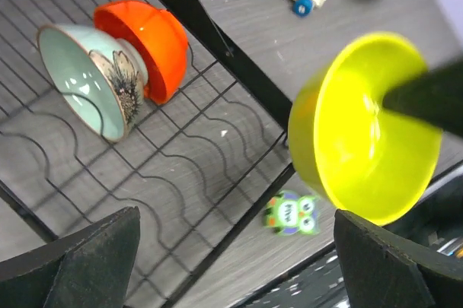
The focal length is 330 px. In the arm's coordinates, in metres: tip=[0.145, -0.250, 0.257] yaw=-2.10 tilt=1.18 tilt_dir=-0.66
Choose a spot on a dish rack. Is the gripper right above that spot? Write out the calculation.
Dish rack: pixel (185, 171)
Spot straight below the gripper: (173, 253)
Error right in the picture ≈ 0.008 m
Error up in the picture ≈ 0.096 m
Picture right, in the arm's axes = (cos(yaw), sin(yaw)) = (cos(-2.10), sin(-2.10)) = (-0.505, -0.863)
Picture up, in the arm's axes = (-sin(yaw), cos(yaw)) = (0.863, -0.505)
Move = error right × picture right + error up × picture up = 0.008 × (-0.505, -0.863) + 0.096 × (0.863, -0.505) = (0.079, -0.055) m
Target = tip + move = (0.145, -0.250) + (0.079, -0.055) = (0.224, -0.305) m
Length of the move = √(0.079² + (-0.055)²) = 0.096 m
Lined up (within 0.02 m)? 0.096 ≥ 0.02, so no
